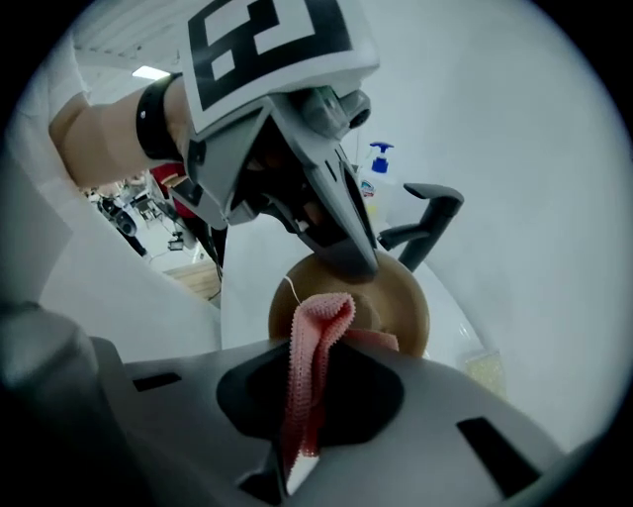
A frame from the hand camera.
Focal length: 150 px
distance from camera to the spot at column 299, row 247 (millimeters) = 316
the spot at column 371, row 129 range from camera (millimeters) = 350
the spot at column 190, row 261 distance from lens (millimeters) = 1258
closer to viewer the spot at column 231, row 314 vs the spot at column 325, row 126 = spot at column 325, row 126
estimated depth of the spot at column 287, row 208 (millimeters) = 78
